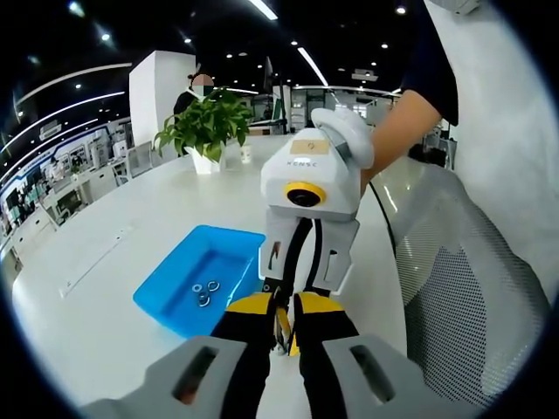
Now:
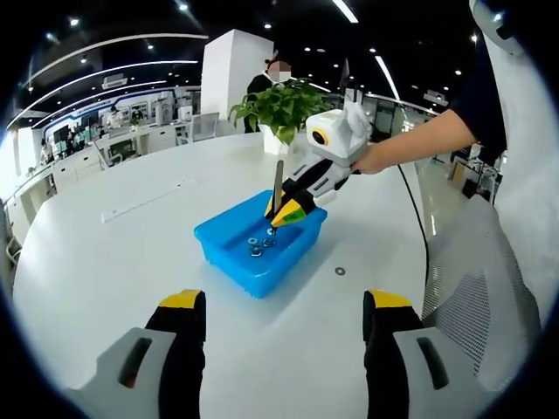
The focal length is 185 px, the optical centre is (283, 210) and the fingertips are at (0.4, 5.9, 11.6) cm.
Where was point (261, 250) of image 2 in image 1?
[208, 296]
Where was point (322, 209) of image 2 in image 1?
[261, 234]
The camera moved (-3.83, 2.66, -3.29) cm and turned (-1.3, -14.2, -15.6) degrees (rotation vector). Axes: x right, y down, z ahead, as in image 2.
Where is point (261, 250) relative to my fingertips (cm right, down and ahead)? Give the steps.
In image 1: (208, 296)
Lens distortion: too large to triangulate
Estimated depth ≈ 26.7 cm
Right of the camera = (x - centre x) * depth / focal length = (261 - 283) * 26.7 / 185 = -3.2 cm
Down from the camera = (y - centre y) * depth / focal length = (250 - 210) * 26.7 / 185 = 5.8 cm
Offset = (right, down, depth) - fingertips = (-3.2, 5.8, 26.7) - (0.4, 5.9, 11.6) = (-3.6, -0.1, 15.1) cm
Between the fingers? no
